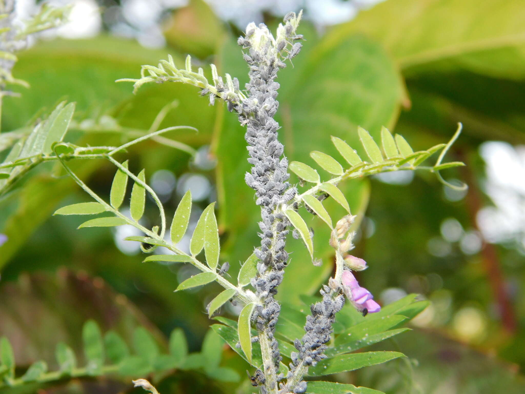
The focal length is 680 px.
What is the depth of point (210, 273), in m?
0.15
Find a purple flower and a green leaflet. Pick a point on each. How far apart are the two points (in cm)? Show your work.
Purple flower: at (358, 294), depth ≈ 14.3 cm
Green leaflet: at (352, 362), depth ≈ 15.4 cm
Difference in the image plane ≈ 1.7 cm
Depth difference = 15.4 - 14.3 = 1.1 cm
Total distance = sqrt(difference in the image plane^2 + depth difference^2) = sqrt(1.7^2 + 1.1^2) = 2.0 cm
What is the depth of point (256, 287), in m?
0.14
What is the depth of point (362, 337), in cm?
16.8
